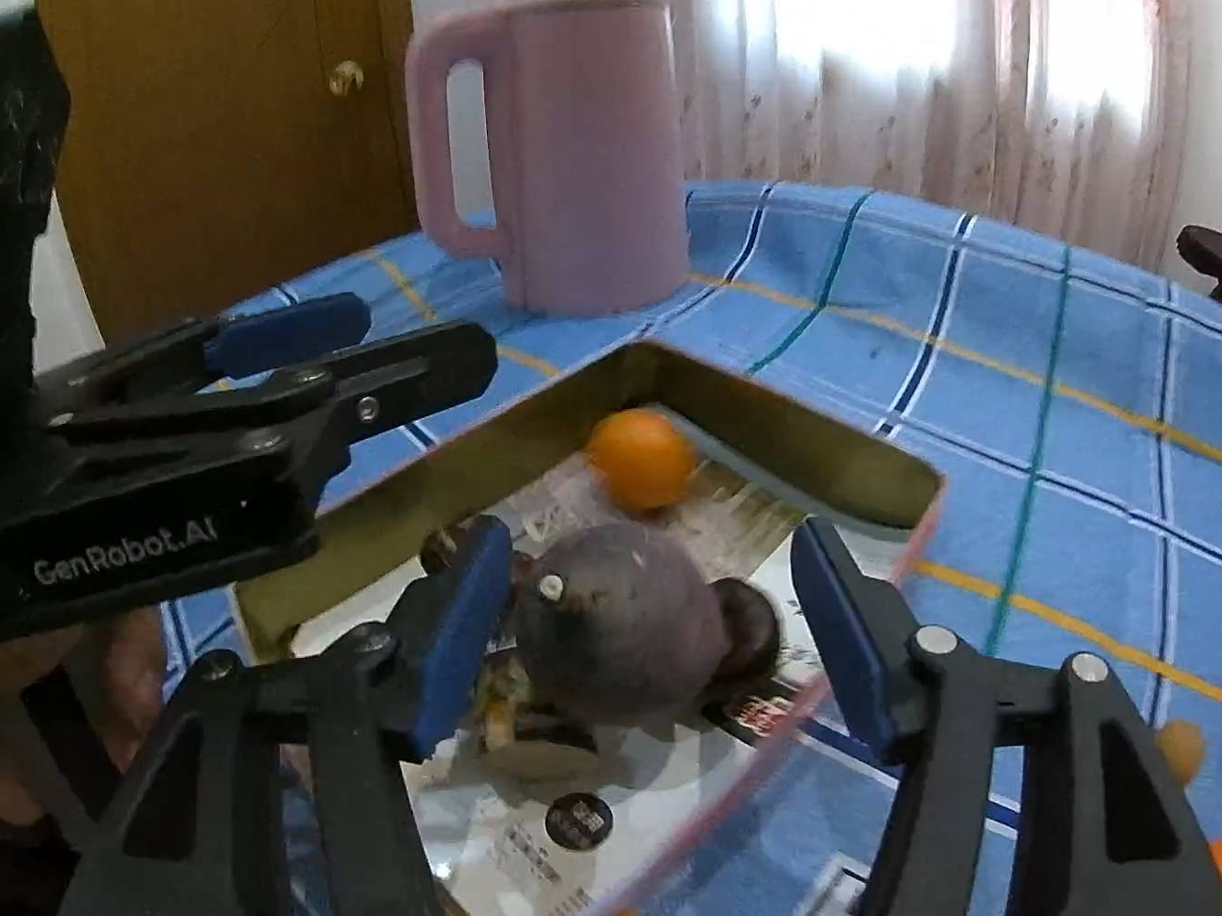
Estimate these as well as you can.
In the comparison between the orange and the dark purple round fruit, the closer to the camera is the dark purple round fruit.
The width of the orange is 3.7 centimeters.
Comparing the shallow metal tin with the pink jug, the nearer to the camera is the shallow metal tin.
